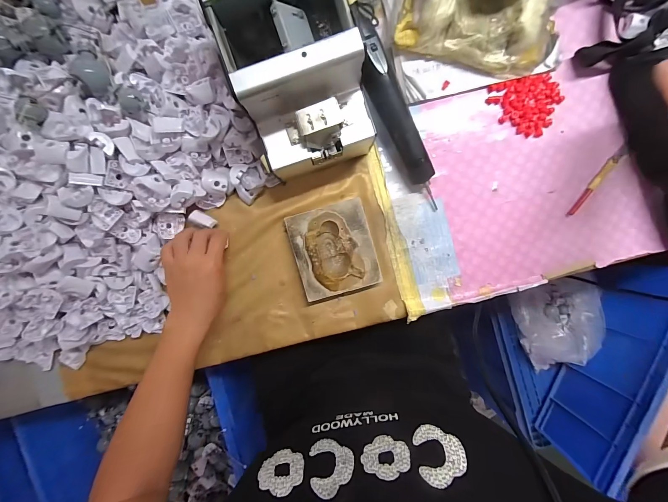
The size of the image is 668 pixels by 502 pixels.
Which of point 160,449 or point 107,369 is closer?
point 160,449

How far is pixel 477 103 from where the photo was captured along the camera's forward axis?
412 mm

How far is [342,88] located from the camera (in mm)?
323

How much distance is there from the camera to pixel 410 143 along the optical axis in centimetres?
37.3

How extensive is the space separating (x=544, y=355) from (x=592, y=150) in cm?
60.2

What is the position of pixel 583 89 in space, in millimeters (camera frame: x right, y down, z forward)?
(343, -222, 413)

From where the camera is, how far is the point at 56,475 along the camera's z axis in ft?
2.600

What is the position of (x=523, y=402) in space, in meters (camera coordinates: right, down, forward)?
(0.527, 0.422, 0.836)

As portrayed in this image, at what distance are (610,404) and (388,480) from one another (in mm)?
822

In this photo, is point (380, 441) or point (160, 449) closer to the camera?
point (380, 441)

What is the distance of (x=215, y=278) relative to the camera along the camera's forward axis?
36.5 centimetres

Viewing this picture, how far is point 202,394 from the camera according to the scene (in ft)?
2.311

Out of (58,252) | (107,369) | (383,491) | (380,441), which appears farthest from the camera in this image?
(107,369)

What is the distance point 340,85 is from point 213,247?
9.35 inches

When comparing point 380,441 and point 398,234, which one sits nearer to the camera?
point 380,441

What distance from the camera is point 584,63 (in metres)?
0.405

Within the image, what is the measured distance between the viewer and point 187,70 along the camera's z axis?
1.173 feet

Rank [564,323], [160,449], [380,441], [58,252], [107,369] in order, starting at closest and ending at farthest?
1. [380,441]
2. [160,449]
3. [58,252]
4. [107,369]
5. [564,323]

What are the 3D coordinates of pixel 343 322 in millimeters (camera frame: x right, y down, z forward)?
(14, 101, 424)

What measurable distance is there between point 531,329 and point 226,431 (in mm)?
732

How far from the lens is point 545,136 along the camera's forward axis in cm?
41.1

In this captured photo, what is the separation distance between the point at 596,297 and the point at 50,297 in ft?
3.452

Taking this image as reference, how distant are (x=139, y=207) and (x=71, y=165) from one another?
0.077 metres
